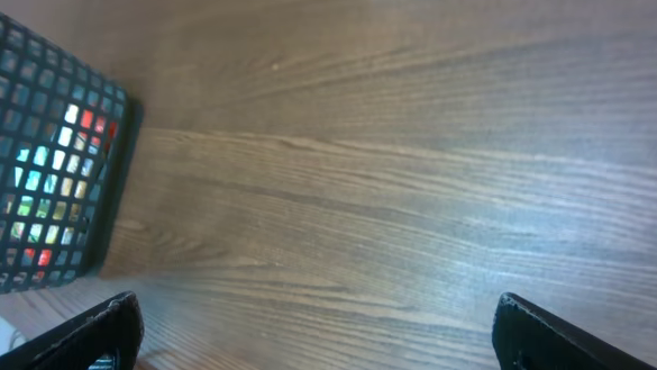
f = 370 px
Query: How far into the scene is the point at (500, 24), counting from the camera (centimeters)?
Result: 38.4 cm
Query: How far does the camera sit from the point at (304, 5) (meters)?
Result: 0.523 m
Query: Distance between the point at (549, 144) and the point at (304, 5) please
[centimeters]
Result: 37.5 cm
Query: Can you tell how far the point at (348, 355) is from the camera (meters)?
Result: 0.381 m
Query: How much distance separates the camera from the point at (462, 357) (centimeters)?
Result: 33.3 cm
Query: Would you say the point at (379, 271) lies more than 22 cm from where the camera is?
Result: yep
